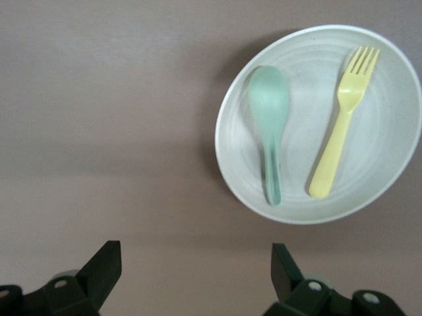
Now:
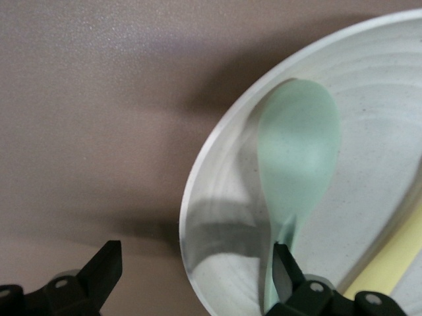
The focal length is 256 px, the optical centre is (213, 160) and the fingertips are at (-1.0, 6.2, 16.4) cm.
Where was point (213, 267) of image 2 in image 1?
[236, 173]
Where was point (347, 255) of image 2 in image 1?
[308, 157]
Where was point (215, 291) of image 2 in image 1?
[239, 187]
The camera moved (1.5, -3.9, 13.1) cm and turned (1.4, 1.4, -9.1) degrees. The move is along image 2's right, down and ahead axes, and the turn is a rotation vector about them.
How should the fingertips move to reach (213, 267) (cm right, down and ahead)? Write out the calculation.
Same point in image 1: (236, 173)
Lens distortion: small
With the camera's turn undone = (236, 173) rotated by (-1.4, -1.4, 9.1) degrees = (227, 182)
Shift in y = 182 - 267 = -85 px
Pixels from centre = 182 - 160 = 22 px
Depth = (focal length · move down - pixels from centre · move ahead) / shift = (256 · (-3.9) - 22 · 13.1) / (-85) = (-998.4 - 288.2) / (-85) = -1286.6 / (-85) = 15.1 cm
Right of the camera = (x - centre x) · depth / focal length = (213 - 213) · 15.1 / 256 = 0.0 cm
Down from the camera = (y - centre y) · depth / focal length = (267 - 160) · 15.1 / 256 = 6.3 cm
From the fingertips = (right, down, depth) - fingertips = (0.0, 6.3, 15.1) - (-1.0, 6.2, 16.4) = (1.0, 0.1, -1.3) cm
Between the fingers? yes
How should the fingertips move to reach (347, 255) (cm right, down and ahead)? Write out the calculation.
Same point in image 1: (308, 157)
Lens distortion: small
With the camera's turn undone = (308, 157) rotated by (-1.4, -1.4, 9.1) degrees = (300, 178)
Shift in y = 178 - 255 = -77 px
Pixels from centre = 178 - 160 = 18 px
Depth = (focal length · move down - pixels from centre · move ahead) / shift = (256 · (-3.9) - 18 · 13.1) / (-77) = (-998.4 - 235.8) / (-77) = -1234.2 / (-77) = 16.0 cm
Right of the camera = (x - centre x) · depth / focal length = (347 - 213) · 16.0 / 256 = 8.4 cm
Down from the camera = (y - centre y) · depth / focal length = (255 - 160) · 16.0 / 256 = 5.9 cm
From the fingertips = (right, down, depth) - fingertips = (8.4, 5.9, 16.0) - (-1.0, 6.2, 16.4) = (9.4, -0.3, -0.4) cm
Between the fingers? no
